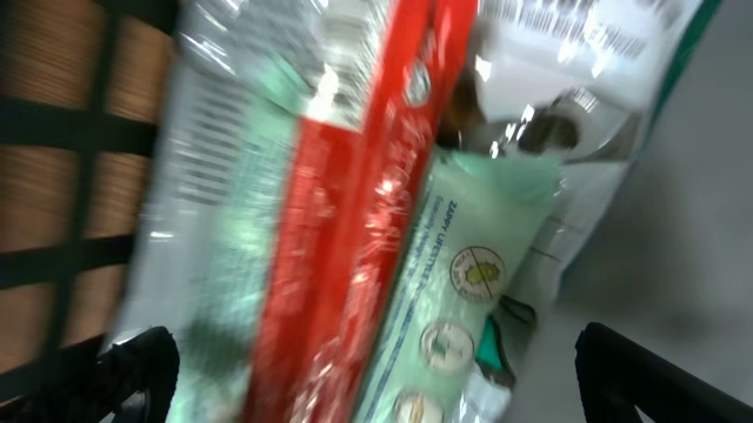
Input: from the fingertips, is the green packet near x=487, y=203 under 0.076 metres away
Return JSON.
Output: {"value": true}
